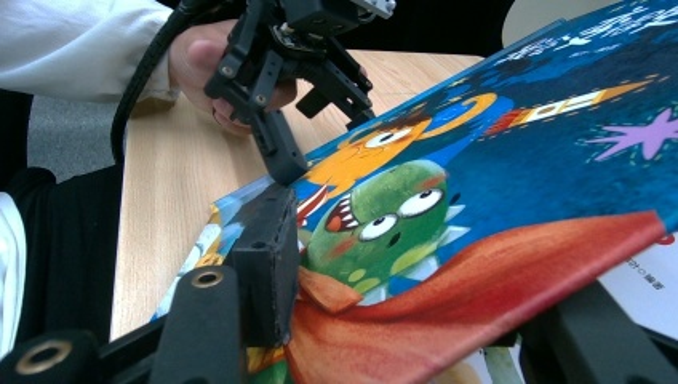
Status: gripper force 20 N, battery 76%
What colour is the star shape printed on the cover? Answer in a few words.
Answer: Light purple
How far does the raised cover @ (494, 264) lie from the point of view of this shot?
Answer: 6.9cm
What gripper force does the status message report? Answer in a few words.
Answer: 20 N
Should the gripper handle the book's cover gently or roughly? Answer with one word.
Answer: Gently
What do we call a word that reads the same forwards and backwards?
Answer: A word that reads the same in both directions is called a palindrome.
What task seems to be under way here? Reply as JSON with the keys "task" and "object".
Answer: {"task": "handling or opening a book with grippers", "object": "illustrated children's book"}
